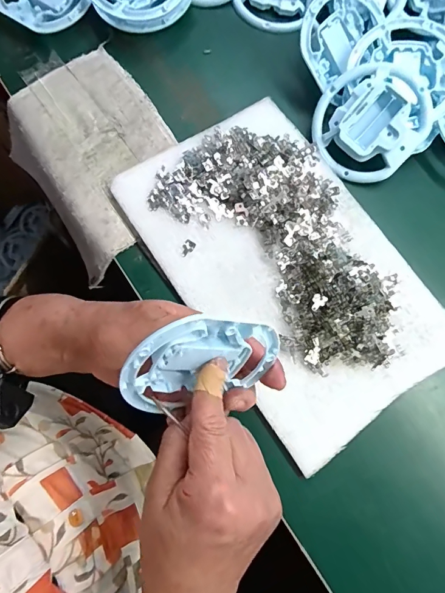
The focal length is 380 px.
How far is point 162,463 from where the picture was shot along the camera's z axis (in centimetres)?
23.6

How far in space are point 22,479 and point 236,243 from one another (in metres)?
0.27

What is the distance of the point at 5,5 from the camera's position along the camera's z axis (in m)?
0.41

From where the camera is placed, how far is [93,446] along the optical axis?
387 mm

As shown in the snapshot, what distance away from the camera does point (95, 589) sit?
30.1 centimetres

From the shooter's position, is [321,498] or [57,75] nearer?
[321,498]

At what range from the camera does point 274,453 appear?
324mm

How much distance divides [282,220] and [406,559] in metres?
0.30

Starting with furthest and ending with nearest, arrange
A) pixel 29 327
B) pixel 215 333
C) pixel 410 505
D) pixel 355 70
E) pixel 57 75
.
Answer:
1. pixel 57 75
2. pixel 355 70
3. pixel 410 505
4. pixel 29 327
5. pixel 215 333

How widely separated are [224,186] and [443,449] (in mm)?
300

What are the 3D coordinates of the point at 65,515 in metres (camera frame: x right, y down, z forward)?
(-0.126, 0.176, 0.307)

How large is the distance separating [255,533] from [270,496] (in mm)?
22

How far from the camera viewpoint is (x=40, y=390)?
0.42m

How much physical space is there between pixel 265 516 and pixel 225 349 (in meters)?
0.10

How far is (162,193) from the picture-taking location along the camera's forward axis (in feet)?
1.16

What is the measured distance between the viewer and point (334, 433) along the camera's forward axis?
0.32 metres

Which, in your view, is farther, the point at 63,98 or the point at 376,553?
the point at 63,98

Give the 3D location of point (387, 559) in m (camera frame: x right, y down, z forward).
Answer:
(0.137, 0.218, 0.317)

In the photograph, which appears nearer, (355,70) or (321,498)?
(321,498)

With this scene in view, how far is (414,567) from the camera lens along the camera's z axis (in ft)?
1.04

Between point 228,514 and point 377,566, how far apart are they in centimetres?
19.7

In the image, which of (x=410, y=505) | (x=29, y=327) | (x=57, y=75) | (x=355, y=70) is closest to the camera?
(x=29, y=327)

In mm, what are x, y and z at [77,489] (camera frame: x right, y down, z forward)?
(-128, 170, 337)
